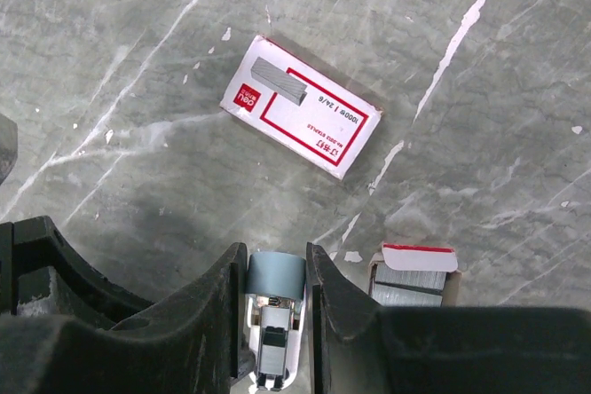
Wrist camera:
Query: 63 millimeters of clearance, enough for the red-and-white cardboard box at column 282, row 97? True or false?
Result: true
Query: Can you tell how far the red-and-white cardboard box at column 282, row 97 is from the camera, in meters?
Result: Roughly 0.18 meters from the viewpoint.
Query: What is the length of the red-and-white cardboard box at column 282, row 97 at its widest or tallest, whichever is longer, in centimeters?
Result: That's around 7 centimeters.
